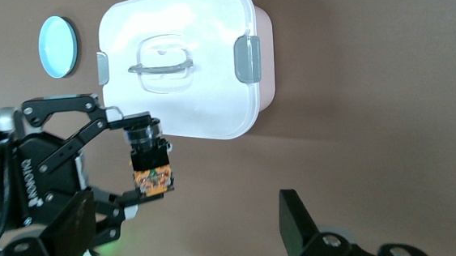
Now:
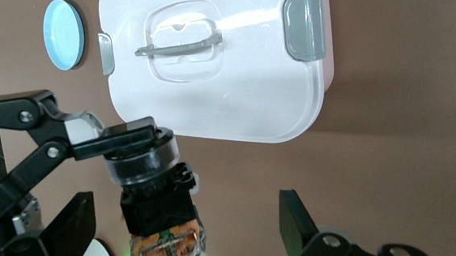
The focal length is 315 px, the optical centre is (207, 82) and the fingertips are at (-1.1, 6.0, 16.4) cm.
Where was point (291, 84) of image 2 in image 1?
[237, 98]
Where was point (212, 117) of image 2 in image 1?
[183, 120]
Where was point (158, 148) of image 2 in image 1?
[152, 126]
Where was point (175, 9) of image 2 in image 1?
[159, 39]
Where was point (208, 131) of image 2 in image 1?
[179, 130]
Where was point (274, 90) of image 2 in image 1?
[226, 102]
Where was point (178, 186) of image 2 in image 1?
[160, 146]
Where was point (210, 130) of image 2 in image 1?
[181, 129]
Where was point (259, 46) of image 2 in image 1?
[218, 71]
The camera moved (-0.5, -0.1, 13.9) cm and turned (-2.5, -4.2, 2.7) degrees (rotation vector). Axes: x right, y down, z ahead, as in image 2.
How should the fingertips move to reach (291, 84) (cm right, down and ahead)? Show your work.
In image 1: (237, 98)
Lens distortion: small
With the camera's turn undone = (237, 98) rotated by (2.5, 4.2, -2.7) degrees = (261, 82)
Shift in x = 261 - 291 = -30 px
Pixels from centre = 261 - 207 = 54 px
Depth = (focal length × move right - pixels from centre × move ahead) / shift = (315 × (-0.5) - 54 × 13.9) / (-30) = (-157.5 - 750.6) / (-30) = -908.1 / (-30) = 30.3 cm
Right of the camera = (x - centre x) × depth / focal length = (291 - 207) × 30.3 / 315 = 8.1 cm
Down from the camera = (y - centre y) × depth / focal length = (84 - 82) × 30.3 / 315 = 0.2 cm
Offset = (right, down, depth) - fingertips = (8.1, 0.2, 30.3) - (-1.1, 6.0, 16.4) = (9.2, -5.8, 13.9) cm
Between the fingers? no
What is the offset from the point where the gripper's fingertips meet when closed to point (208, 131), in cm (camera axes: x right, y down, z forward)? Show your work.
In image 1: (179, 130)
Lens distortion: small
With the camera's turn undone = (179, 130) rotated by (2.5, 4.2, -2.7) degrees = (204, 117)
Shift in y = 117 - 131 = -14 px
Pixels from centre = 117 - 82 = 35 px
Depth = (focal length × move down - pixels from centre × move ahead) / shift = (315 × (-0.1) - 35 × 13.9) / (-14) = (-31.5 - 486.5) / (-14) = -518 / (-14) = 37.0 cm
Right of the camera = (x - centre x) × depth / focal length = (208 - 207) × 37.0 / 315 = 0.1 cm
Down from the camera = (y - centre y) × depth / focal length = (131 - 82) × 37.0 / 315 = 5.8 cm
Offset = (right, down, depth) - fingertips = (0.1, 5.8, 37.0) - (-1.1, 6.0, 16.4) = (1.2, -0.2, 20.6) cm
Between the fingers? no
